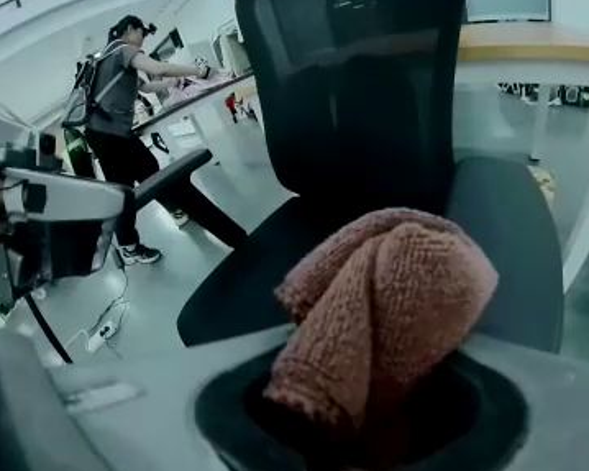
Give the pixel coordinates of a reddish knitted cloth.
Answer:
(374, 306)

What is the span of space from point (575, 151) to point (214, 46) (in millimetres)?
4285

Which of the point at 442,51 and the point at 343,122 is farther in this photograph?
the point at 343,122

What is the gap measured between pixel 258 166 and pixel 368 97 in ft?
6.002

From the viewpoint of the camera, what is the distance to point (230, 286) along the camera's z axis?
54.5cm

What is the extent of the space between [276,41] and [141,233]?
2132 millimetres

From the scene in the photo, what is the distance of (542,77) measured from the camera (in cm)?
21.5

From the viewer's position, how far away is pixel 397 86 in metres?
0.329

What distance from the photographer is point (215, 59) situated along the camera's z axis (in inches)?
139.42

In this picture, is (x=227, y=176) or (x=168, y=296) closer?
(x=168, y=296)

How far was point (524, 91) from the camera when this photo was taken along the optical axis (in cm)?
133.0

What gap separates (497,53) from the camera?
23.0 centimetres

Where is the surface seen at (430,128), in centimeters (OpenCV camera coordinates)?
(21.0, -16.9, 32.9)

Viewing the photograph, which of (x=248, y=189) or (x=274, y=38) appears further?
(x=248, y=189)

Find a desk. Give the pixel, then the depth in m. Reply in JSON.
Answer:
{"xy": [563, 53], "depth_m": 0.160}

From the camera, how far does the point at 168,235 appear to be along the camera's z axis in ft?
6.209

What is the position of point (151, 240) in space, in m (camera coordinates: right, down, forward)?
(-1.115, 0.059, 1.947)

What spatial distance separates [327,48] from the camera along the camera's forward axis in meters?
0.375

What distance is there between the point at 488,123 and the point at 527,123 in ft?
0.962
